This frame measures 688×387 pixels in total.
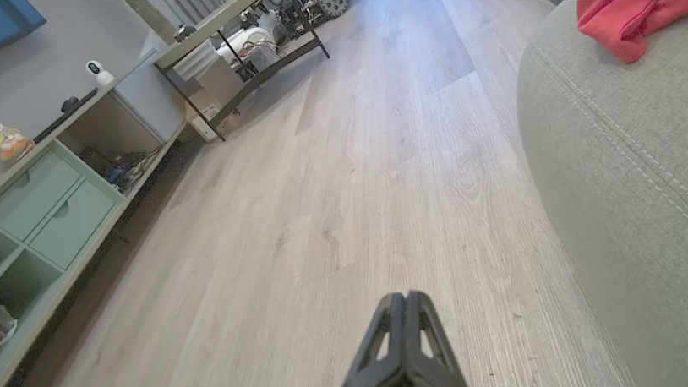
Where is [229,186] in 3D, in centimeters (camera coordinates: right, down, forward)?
(-46.2, -2.2, 182.9)

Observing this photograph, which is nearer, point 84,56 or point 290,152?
point 290,152

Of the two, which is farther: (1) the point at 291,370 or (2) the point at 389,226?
(2) the point at 389,226

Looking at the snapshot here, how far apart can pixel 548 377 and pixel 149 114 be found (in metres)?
2.230

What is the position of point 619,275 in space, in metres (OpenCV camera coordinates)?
(0.173, 0.051, 0.242)

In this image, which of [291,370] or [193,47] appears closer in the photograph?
[291,370]

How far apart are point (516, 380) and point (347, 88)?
1.520m

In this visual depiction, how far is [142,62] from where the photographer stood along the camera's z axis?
2375 mm

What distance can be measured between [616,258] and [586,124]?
0.341ft

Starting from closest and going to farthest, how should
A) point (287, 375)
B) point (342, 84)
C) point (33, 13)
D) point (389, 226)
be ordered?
point (287, 375)
point (389, 226)
point (342, 84)
point (33, 13)

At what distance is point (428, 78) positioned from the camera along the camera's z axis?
4.797 ft

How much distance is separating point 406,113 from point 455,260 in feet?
2.287

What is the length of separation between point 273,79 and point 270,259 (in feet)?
6.198

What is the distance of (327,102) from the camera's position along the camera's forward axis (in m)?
1.875

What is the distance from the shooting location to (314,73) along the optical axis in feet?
7.742

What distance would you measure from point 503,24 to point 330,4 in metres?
2.022

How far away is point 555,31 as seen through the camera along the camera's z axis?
1.356 ft

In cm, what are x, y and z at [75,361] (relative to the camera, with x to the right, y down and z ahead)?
(-89.2, 56.4, 147.8)

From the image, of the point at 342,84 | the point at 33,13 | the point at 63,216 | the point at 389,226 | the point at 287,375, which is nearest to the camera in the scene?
the point at 287,375

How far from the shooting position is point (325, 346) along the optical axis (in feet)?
2.609

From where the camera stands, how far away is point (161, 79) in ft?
8.005

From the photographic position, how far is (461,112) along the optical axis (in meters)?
1.149

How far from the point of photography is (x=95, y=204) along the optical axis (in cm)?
178.9
